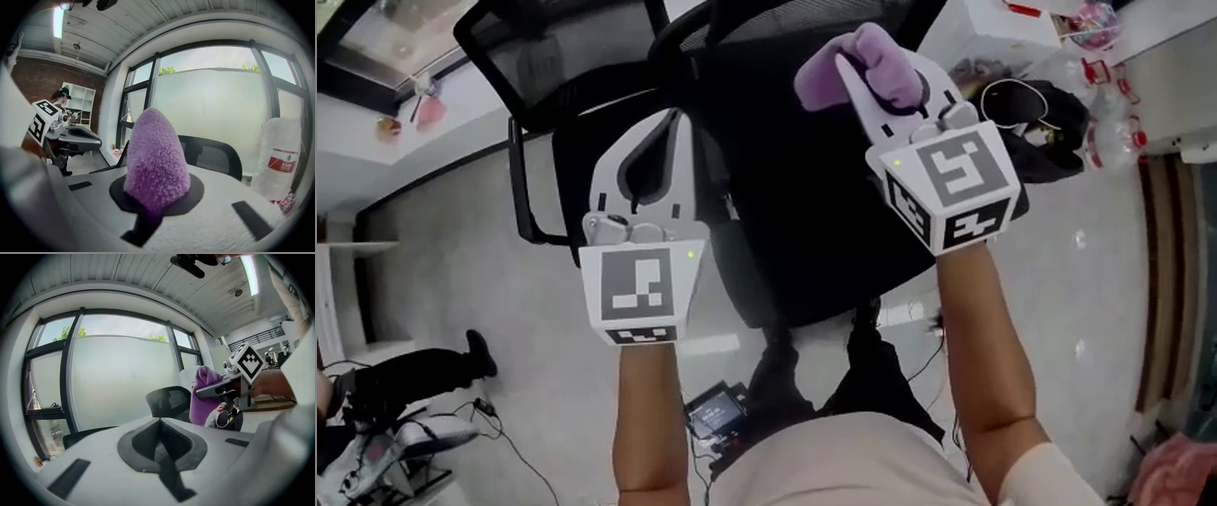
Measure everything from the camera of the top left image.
Does the point at x=204, y=154 appear closer to the camera than the point at x=186, y=60 in this picture?
Answer: yes
Guess how far the point at x=102, y=167 is from the lens. I need it in centimetres. Round it.
Answer: 139
What's the distance to the point at x=130, y=107 from the camera position, in centimetres? Round it.
Answer: 178
the depth at the point at x=194, y=78, in centimetres? Round it.
Answer: 89
